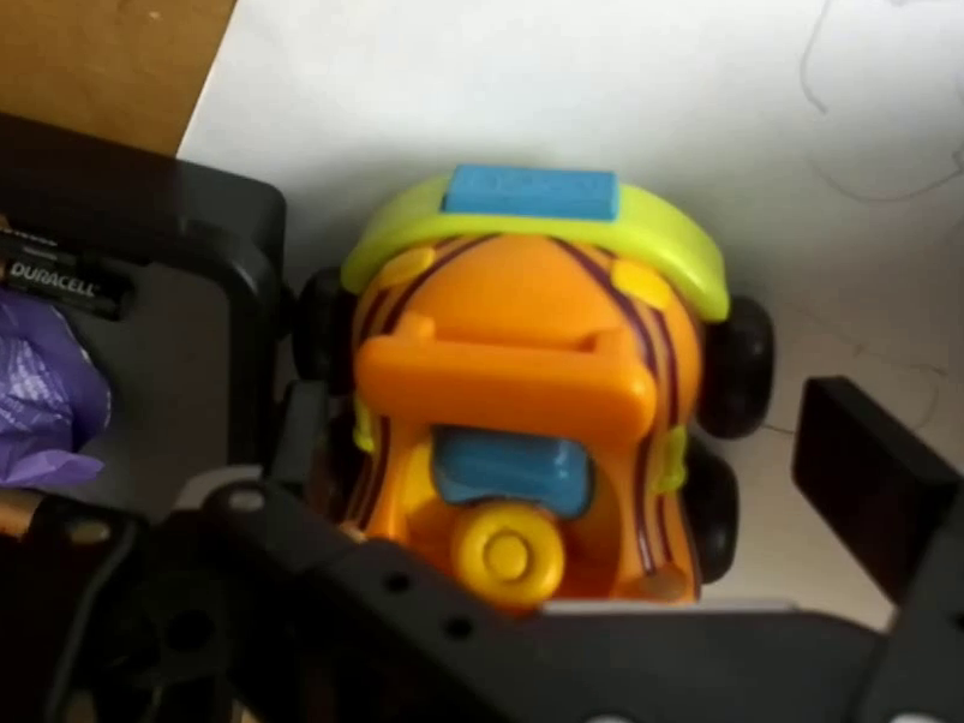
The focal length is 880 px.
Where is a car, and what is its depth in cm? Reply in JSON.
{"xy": [525, 330], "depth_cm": 14.5}
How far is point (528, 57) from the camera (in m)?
0.167
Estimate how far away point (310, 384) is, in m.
0.150
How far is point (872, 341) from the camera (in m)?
0.181
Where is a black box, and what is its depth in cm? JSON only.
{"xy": [169, 377], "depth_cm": 23.7}
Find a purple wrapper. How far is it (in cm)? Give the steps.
Position in the image: (15, 377)
Endpoints: (12, 488), (24, 293)
Size in the image = √((24 - 12)² + (488 - 293)²) = 195 px
Physical size ≈ 4.8 cm
Depth = focal length · physical size / size in the image = 880 · 4.8 / 195 = 21.7 cm
